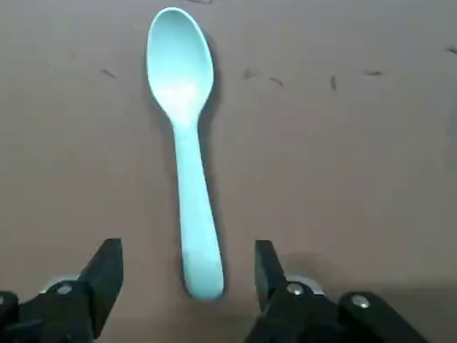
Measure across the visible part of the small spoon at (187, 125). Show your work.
Physical size: about 15.3 cm
Endpoints: (171, 7), (212, 299)
Size in the image = sqrt((212 - 171)^2 + (299 - 7)^2) = 295 px
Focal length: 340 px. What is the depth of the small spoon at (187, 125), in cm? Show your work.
Distance from the camera = focal length * physical size / size in the image = 340 * 15.3 / 295 = 17.6 cm
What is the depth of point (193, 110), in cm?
16.8
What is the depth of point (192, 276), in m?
0.18
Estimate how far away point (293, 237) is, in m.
0.18
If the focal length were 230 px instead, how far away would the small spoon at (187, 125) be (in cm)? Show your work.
Distance from the camera = focal length * physical size / size in the image = 230 * 15.3 / 295 = 11.9 cm
